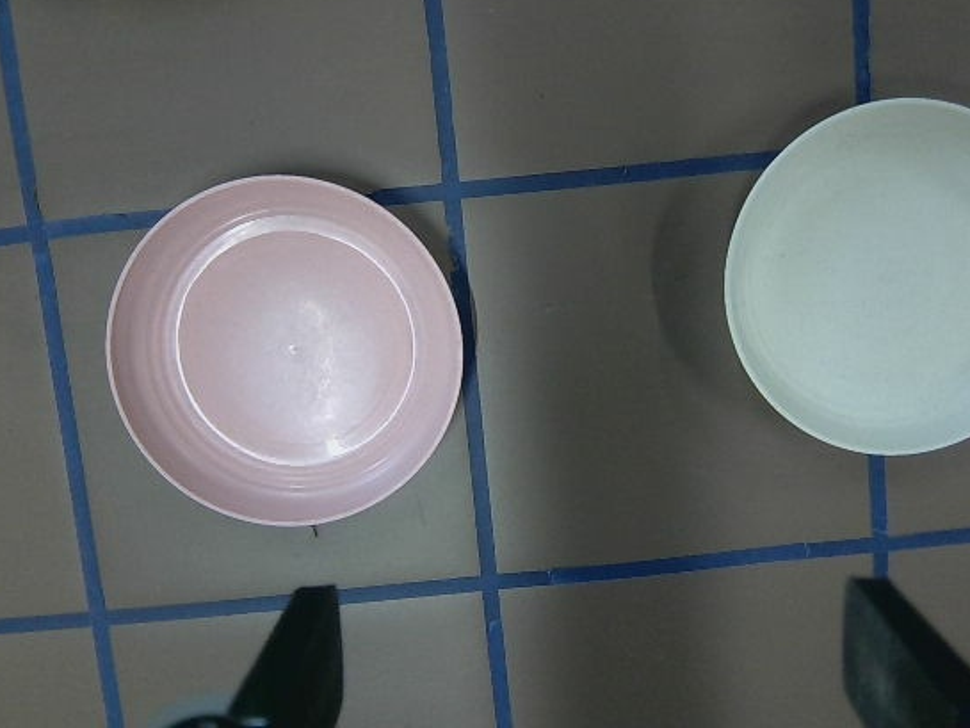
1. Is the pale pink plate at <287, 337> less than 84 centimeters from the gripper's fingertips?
Yes.
